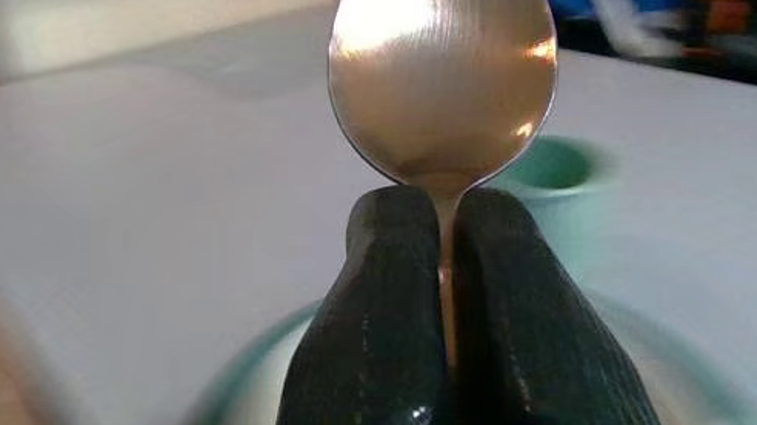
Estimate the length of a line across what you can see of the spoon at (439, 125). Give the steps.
Real size: about 3.9 cm
Edge pixels: (328, 83), (518, 155)
Size in pixels = sqrt((518 - 328)^2 + (155 - 83)^2) = 203 px
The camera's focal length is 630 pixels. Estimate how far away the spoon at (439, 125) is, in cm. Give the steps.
Distance = focal length * real size / size in pixels = 630 * 3.9 / 203 = 12.1 cm
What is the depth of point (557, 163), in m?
0.381
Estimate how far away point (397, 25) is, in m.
0.120
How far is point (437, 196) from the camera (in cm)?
11.3
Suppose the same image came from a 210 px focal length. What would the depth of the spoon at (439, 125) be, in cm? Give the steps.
Distance = focal length * real size / size in pixels = 210 * 3.9 / 203 = 4.0 cm
